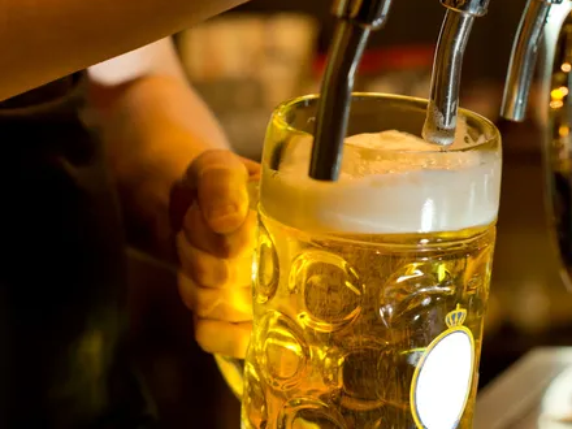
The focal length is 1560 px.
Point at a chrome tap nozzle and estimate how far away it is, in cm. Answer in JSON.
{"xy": [455, 40], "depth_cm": 64.7}
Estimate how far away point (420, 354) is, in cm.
69.8
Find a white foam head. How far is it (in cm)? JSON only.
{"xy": [386, 186], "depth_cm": 67.8}
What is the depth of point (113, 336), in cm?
99.5
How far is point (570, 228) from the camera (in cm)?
64.9
